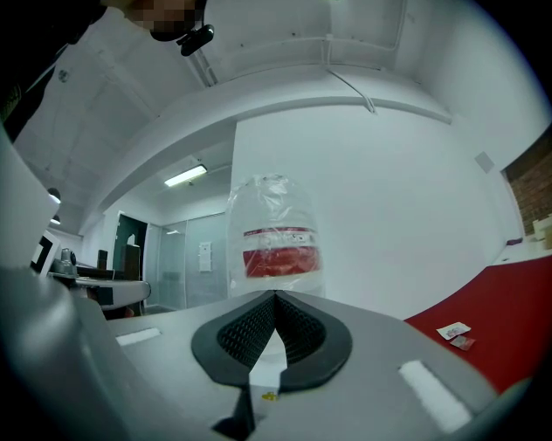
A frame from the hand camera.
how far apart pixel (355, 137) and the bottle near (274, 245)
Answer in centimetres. ~78.6 cm
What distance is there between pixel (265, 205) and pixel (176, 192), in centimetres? ~404.8 cm
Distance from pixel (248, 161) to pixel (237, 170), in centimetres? ~8.3 cm
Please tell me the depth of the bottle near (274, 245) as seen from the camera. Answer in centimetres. ~24.7 cm
